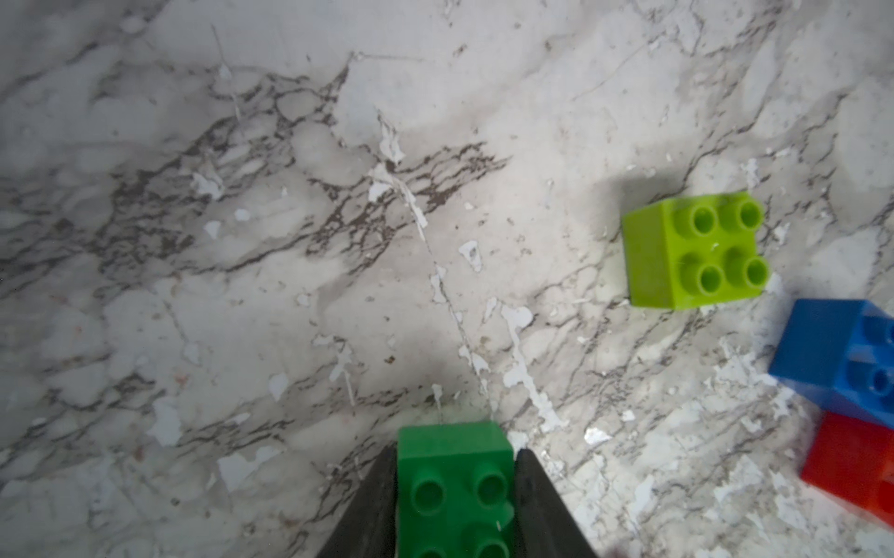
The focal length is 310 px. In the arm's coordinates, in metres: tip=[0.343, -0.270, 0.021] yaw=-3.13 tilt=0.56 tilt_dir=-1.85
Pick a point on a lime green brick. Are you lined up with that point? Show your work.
Lime green brick: pixel (690, 247)
Spot straight below the gripper: (451, 462)
Gap right in the image ≈ 0.071 m
Gap up in the image ≈ 0.061 m
Image right, in the arm's axes = (cos(yaw), sin(yaw)) = (cos(-3.13), sin(-3.13)) = (-1.000, -0.012)
Image up, in the arm's axes = (-sin(yaw), cos(yaw)) = (0.012, -1.000)
Move = gap right * image right + gap up * image up = 0.071 * (-1.000, -0.012) + 0.061 * (0.012, -1.000) = (-0.070, -0.062) m
New position = tip + move = (0.343, -0.270) + (-0.070, -0.062) = (0.273, -0.332) m
Length of the move = sqrt((-0.070)^2 + (-0.062)^2) = 0.094 m
Lined up (within 0.02 m)? 0.094 >= 0.02, so no
